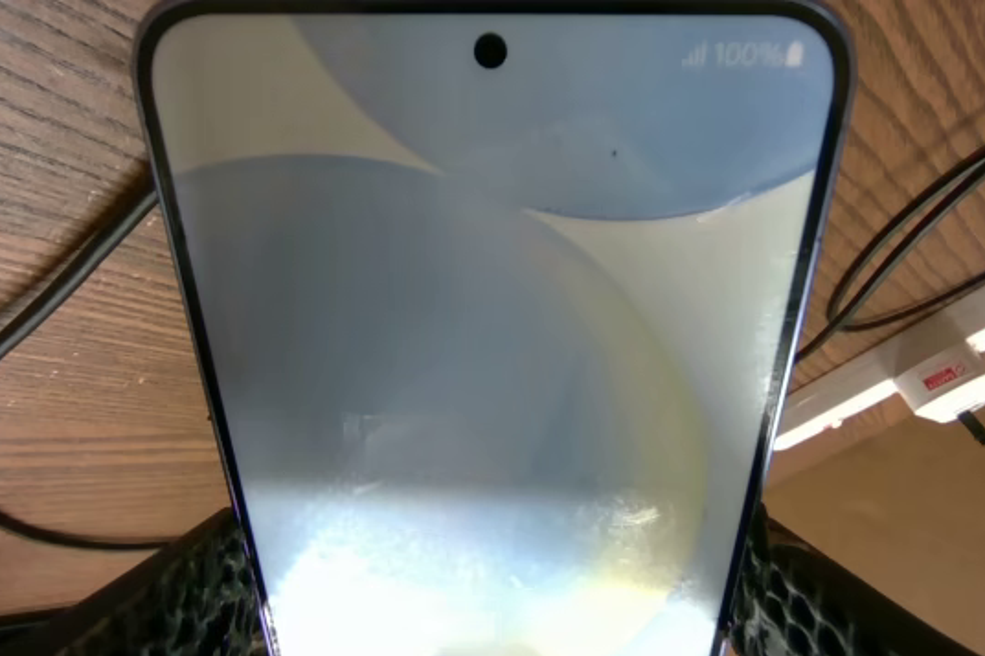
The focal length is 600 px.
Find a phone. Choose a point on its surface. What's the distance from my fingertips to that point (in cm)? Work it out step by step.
Where the fingertips would meet: pixel (500, 543), depth ≈ 9.5 cm
Phone: pixel (495, 190), depth ≈ 6.6 cm
Ahead = object depth − fingertip depth = 6.6 − 9.5 = -2.9 cm
Right of the fingertips ≈ 0.0 cm
Down from the fingertips ≈ -4.9 cm
Total distance = √(ahead² + right² + down²) = √((-2.9)² + 0.0² + (-4.9)²) = 5.7 cm
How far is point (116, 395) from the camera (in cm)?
18.6
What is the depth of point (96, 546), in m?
0.27
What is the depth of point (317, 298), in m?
0.07
